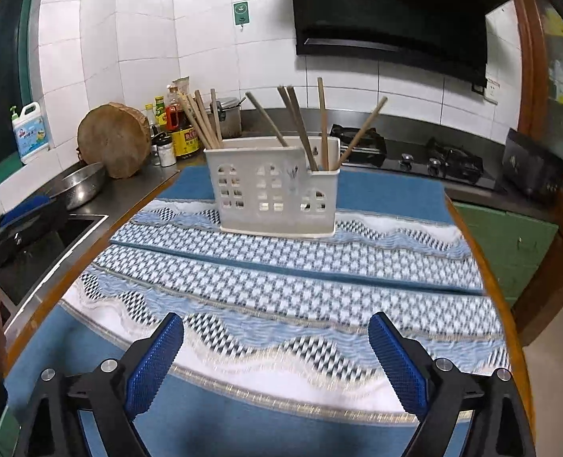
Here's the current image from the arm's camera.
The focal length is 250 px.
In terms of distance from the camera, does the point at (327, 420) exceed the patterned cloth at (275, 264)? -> nope
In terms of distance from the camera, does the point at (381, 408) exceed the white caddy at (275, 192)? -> nope
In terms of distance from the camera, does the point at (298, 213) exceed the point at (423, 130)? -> nope
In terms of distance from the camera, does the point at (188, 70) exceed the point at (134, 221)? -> yep
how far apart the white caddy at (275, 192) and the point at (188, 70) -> roughly 114.1cm
